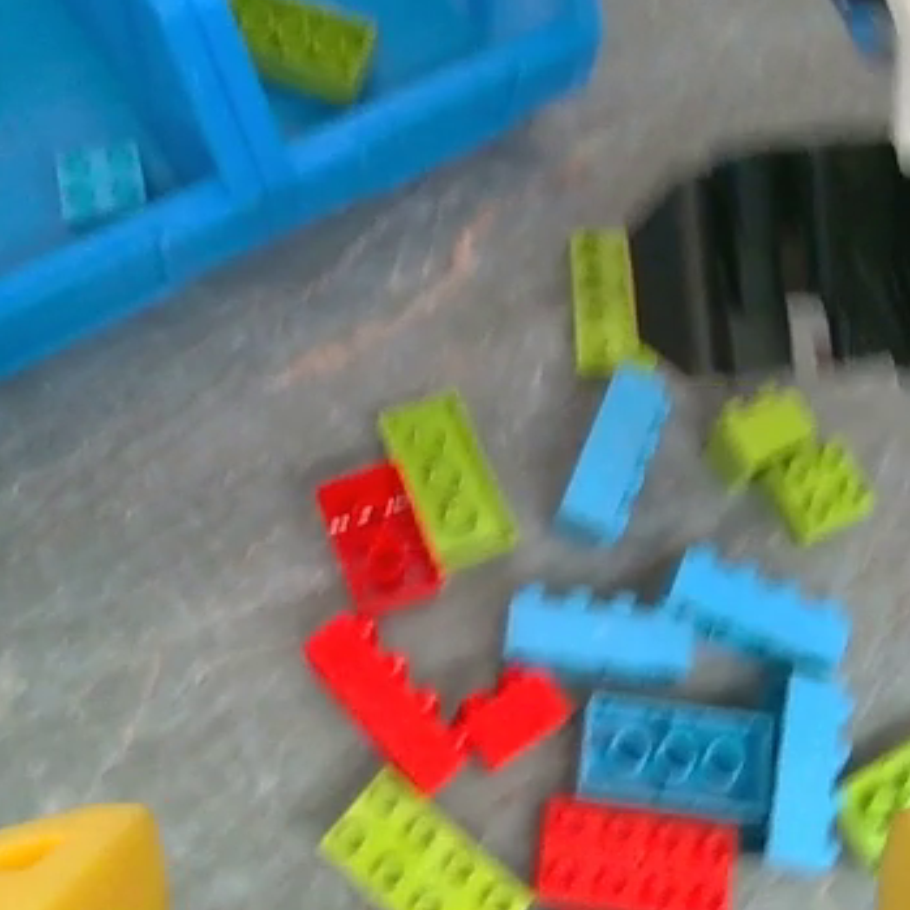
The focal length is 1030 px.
Prompt: What lateral correction lines the TCP up with the yellow-green brick seen at x=428, y=436? [metres] Round it.
Response: 0.03 left

Prompt: Would lining up on the light-blue studded brick seen at x=655, y=754 mean heading right? Return a boolean.
Response: True

Prompt: After a 0.08 m push forward along its pointing axis, is the end effector still shy of the light-blue studded brick seen at x=655, y=754? Return a boolean.
Response: True

